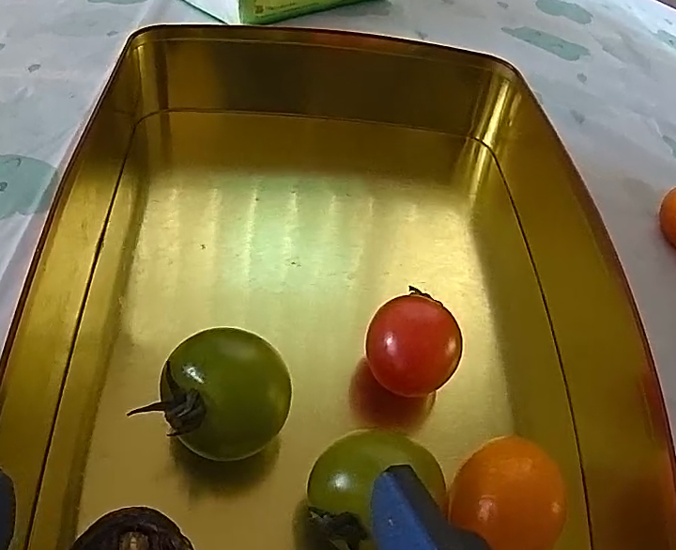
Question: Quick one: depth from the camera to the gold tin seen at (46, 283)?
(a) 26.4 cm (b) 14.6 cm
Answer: b

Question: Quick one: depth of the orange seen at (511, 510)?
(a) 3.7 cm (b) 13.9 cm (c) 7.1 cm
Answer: b

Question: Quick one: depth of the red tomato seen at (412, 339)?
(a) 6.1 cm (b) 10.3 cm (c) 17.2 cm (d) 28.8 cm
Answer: c

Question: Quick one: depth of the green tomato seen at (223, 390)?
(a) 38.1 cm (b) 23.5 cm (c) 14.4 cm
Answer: c

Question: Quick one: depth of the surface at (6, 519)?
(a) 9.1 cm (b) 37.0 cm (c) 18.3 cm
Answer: a

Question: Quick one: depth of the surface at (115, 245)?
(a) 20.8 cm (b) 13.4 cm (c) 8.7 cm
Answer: a

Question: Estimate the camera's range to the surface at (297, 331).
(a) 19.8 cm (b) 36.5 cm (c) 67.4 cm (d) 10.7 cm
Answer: a

